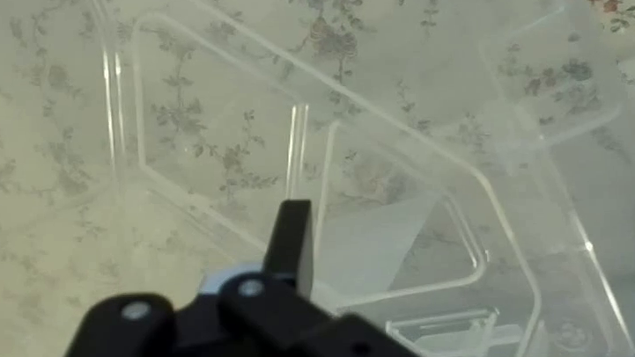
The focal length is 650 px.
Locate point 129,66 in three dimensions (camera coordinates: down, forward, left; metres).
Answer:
(-0.107, 0.623, 0.177)

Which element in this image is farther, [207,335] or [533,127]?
[533,127]

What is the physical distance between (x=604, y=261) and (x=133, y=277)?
1.675 feet

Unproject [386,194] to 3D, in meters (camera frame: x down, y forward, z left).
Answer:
(0.014, 0.554, -0.060)

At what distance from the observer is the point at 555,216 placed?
19.08 inches

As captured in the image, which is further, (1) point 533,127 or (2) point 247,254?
(2) point 247,254

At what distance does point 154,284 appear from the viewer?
747 mm

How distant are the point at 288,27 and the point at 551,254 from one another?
0.279 metres

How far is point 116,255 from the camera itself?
75.5 centimetres

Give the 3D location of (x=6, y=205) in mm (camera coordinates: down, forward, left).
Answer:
(31, 803, 367)

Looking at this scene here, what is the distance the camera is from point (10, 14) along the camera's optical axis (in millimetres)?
661

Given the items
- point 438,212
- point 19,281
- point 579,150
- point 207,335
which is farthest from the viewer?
point 19,281

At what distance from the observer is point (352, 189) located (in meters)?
0.568

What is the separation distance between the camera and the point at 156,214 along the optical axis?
2.283 feet

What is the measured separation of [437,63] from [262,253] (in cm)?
27.7

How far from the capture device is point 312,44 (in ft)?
1.720

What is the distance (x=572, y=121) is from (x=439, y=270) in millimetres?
180

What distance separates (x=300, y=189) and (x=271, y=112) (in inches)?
2.99

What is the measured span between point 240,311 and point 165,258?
0.633 meters

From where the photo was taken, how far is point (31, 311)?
0.882 m

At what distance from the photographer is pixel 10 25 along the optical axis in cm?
66.8

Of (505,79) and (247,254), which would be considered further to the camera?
(247,254)

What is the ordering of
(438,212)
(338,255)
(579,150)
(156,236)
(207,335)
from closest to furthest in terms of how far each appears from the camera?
1. (207,335)
2. (579,150)
3. (438,212)
4. (338,255)
5. (156,236)
